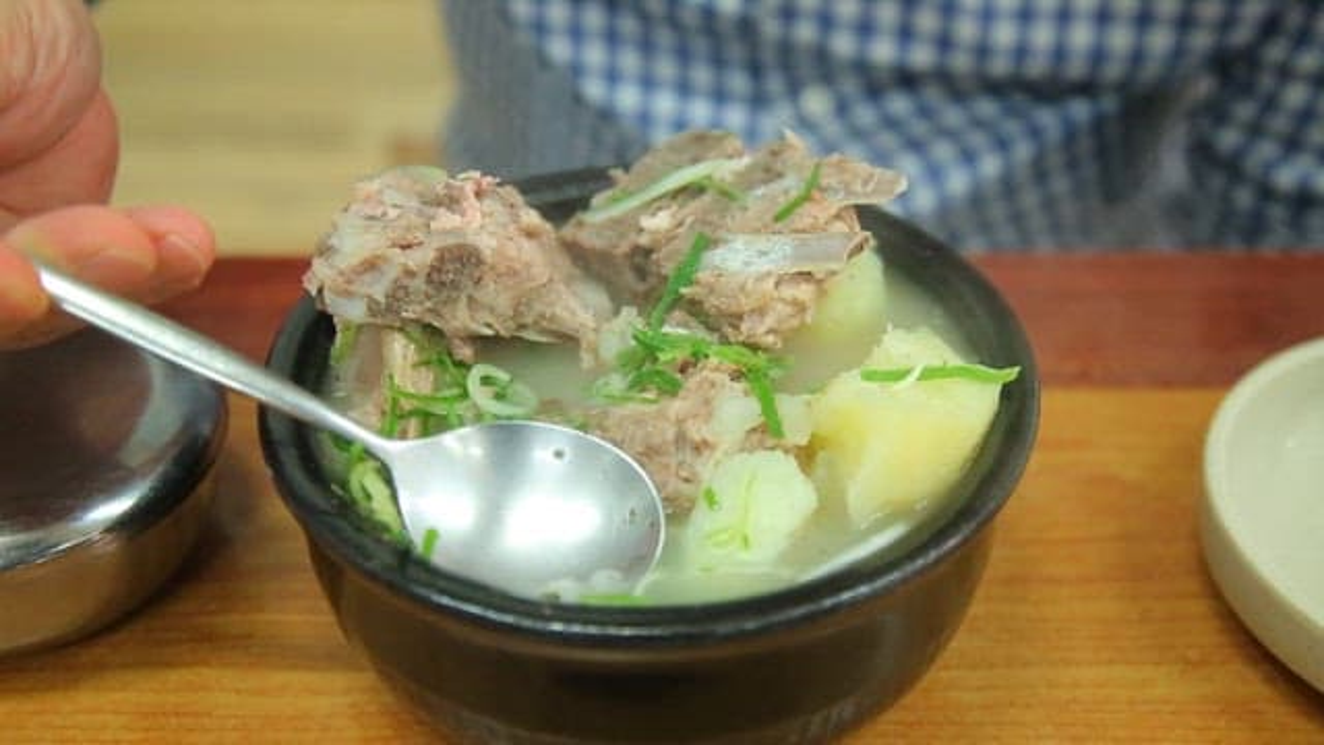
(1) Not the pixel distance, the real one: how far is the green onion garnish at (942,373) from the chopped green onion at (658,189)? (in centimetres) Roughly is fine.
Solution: roughly 8 cm
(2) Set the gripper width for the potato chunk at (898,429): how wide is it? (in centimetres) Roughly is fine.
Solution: roughly 4 cm
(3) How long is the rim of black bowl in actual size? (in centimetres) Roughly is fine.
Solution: roughly 14 cm
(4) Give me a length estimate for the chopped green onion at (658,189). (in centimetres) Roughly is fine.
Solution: roughly 4 cm
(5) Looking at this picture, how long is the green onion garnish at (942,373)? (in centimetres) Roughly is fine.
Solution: roughly 3 cm
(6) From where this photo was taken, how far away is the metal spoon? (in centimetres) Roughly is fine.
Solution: roughly 50 cm
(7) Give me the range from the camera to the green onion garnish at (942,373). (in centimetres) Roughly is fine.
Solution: roughly 50 cm
